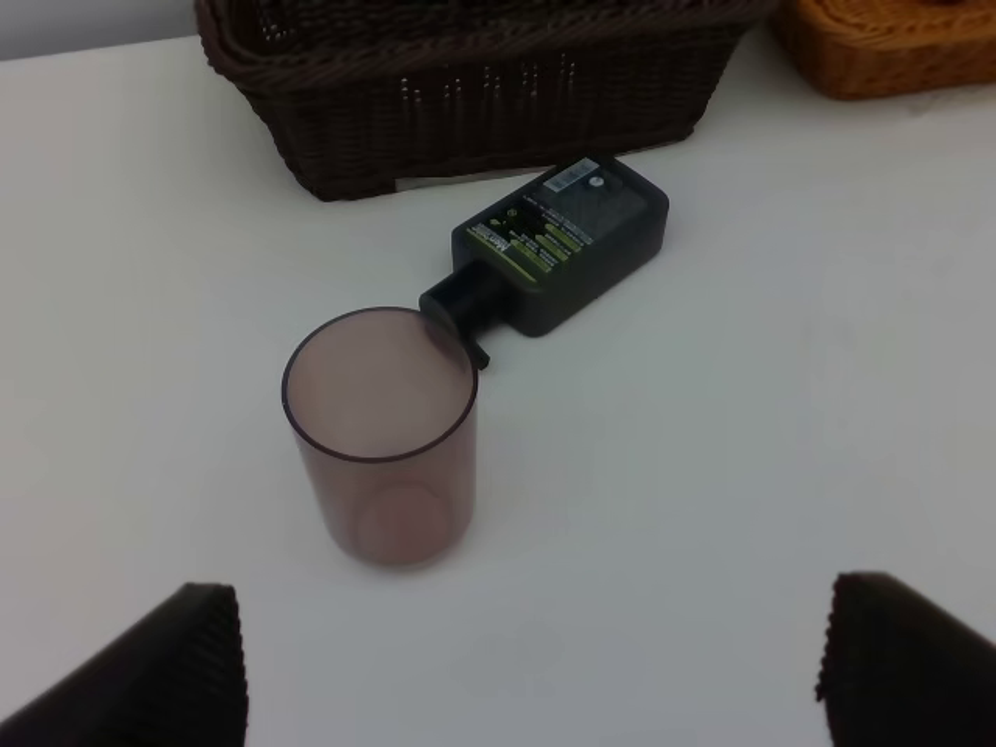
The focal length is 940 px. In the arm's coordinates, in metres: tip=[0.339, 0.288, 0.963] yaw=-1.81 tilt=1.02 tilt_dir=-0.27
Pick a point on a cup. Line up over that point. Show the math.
Cup: pixel (382, 438)
Where the gripper would land: below the image
Error right in the image: about -0.043 m
Error up in the image: about 0.159 m
Image right, in the arm's axes = (cos(yaw), sin(yaw)) = (cos(-1.81), sin(-1.81)) = (-0.237, -0.972)
Image up, in the arm's axes = (-sin(yaw), cos(yaw)) = (0.972, -0.237)
Move = error right * image right + error up * image up = -0.043 * (-0.237, -0.972) + 0.159 * (0.972, -0.237) = (0.165, 0.004) m
New position = tip + move = (0.339, 0.288) + (0.165, 0.004) = (0.504, 0.292) m
Distance to move = sqrt(0.165^2 + 0.004^2) = 0.165 m
Lined up already (within 0.02 m)? 0.165 >= 0.02, so no
